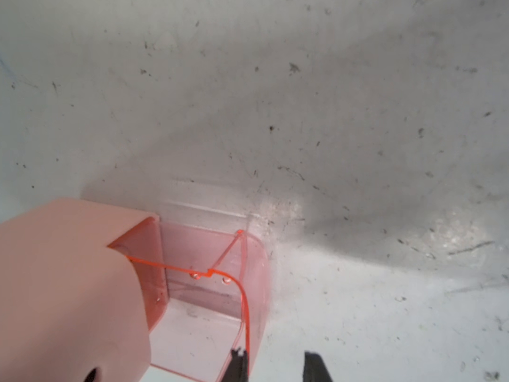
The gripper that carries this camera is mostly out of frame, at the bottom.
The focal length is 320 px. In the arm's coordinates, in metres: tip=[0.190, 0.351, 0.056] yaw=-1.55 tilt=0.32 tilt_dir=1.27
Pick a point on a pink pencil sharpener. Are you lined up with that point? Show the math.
Pink pencil sharpener: at (3, 325)
Where the gripper would land: (309, 284)
Offset right in the picture ≈ -0.070 m
Offset up in the picture ≈ 0.020 m (measured in the arm's xy plane; from this camera angle, the point appears below the landing spot)
Picture right, in the arm's axes = (cos(yaw), sin(yaw)) = (cos(-1.55), sin(-1.55)) = (0.021, -1.000)
Picture up, in the arm's axes = (-sin(yaw), cos(yaw)) = (1.000, 0.021)
Move = offset right · picture right + offset up · picture up = -0.070 · (0.021, -1.000) + 0.020 · (1.000, 0.021) = (0.019, 0.070) m
New position = tip + move = (0.190, 0.351) + (0.019, 0.070) = (0.209, 0.421) m
Distance to move = √(0.019² + 0.070²) = 0.073 m
Lined up (within 0.02 m)? 0.073 ≥ 0.02, so no
